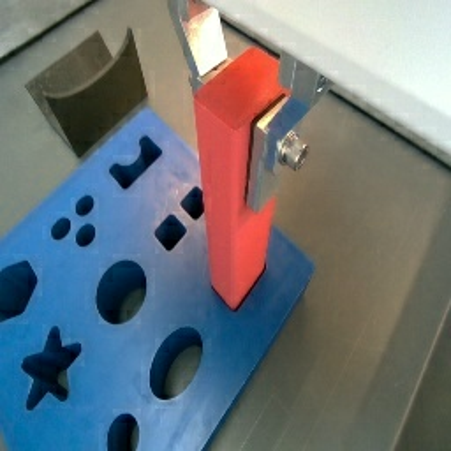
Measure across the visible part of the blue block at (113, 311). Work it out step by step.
Real size ~ 22.8 cm
Edges: (20, 223), (224, 415)
Size in the image = sqrt((224 - 20)**2 + (415 - 223)**2) = 280 px
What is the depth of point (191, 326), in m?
0.215
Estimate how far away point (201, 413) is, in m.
0.191
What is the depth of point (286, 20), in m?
0.074
